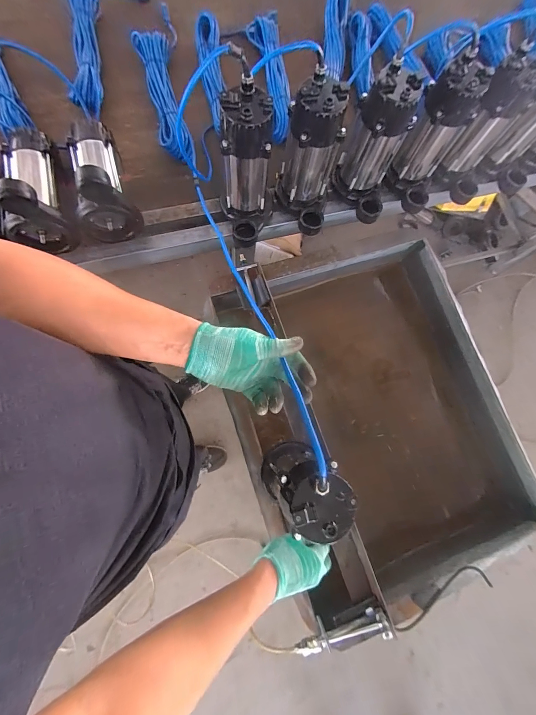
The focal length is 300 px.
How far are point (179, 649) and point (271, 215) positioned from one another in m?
0.755

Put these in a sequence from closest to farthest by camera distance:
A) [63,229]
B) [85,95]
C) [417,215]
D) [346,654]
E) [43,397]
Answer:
[43,397] < [63,229] < [85,95] < [346,654] < [417,215]

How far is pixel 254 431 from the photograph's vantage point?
1.992ft

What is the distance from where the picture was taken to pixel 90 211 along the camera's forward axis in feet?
1.872

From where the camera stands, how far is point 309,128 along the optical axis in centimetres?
51.2

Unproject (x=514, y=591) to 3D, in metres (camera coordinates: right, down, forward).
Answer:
(1.074, 1.019, 1.290)

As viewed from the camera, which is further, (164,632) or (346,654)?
(346,654)

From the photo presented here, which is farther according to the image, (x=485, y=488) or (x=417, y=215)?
(x=417, y=215)

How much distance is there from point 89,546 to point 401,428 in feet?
2.554

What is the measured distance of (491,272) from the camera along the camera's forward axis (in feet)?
5.105

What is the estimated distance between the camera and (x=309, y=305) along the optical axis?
2.744ft

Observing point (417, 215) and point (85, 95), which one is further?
point (417, 215)

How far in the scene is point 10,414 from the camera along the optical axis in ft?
0.672

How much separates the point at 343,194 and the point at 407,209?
0.162 meters

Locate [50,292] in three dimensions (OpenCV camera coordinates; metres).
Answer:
(-0.231, -0.069, 0.314)

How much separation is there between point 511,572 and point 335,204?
1730 mm

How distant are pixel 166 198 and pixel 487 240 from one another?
167.7 centimetres

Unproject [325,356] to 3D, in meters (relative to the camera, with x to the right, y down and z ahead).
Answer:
(0.167, -0.002, 0.857)

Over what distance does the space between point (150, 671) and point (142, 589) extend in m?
1.102

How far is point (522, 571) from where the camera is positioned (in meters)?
1.330

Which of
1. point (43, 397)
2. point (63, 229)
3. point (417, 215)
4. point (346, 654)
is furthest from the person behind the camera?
point (417, 215)

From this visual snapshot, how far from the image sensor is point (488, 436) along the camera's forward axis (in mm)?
763

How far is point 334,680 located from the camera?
45.97 inches
